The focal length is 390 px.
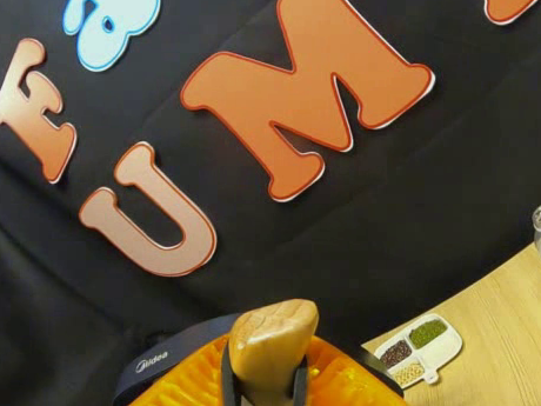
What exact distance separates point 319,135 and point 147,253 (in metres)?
0.437

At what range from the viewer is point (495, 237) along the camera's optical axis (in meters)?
0.589

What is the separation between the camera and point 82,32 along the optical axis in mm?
614

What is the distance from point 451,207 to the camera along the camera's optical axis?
1.934ft

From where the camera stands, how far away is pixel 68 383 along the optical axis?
2.363 feet

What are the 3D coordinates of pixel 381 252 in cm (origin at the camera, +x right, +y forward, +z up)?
(19.9, 65.0, -10.3)

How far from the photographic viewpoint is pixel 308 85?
564 millimetres

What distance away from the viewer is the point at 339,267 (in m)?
0.679

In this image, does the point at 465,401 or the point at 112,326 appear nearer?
the point at 465,401

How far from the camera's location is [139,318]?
73.8 cm

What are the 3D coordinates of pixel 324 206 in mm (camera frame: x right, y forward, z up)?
(92, 642, -8)

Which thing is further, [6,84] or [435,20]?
[6,84]

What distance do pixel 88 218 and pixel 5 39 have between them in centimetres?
54.5

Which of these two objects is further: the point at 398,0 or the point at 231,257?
the point at 231,257

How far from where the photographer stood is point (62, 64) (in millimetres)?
650

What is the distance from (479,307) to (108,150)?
76.7 cm

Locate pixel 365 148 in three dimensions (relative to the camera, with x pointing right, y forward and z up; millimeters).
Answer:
(154, 587, 97)

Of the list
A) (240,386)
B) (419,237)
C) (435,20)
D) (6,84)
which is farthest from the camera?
(6,84)

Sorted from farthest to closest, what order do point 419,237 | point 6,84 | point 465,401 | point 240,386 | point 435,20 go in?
1. point 6,84
2. point 419,237
3. point 435,20
4. point 465,401
5. point 240,386

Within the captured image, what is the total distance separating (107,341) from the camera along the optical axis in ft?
2.405

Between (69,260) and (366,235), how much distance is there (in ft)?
2.001

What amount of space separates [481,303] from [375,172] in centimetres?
32.9

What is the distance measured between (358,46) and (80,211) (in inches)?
25.71
